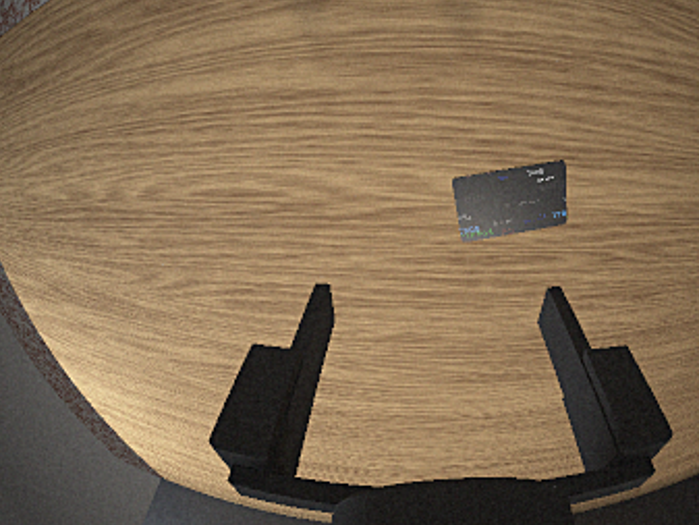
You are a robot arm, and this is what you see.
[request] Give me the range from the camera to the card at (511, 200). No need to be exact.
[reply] 24 cm
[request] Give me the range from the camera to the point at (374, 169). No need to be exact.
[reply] 25 cm
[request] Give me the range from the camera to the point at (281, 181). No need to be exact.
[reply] 27 cm
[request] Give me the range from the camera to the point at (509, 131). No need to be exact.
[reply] 21 cm
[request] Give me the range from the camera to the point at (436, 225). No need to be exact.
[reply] 26 cm
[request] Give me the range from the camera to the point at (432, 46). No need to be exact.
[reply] 19 cm
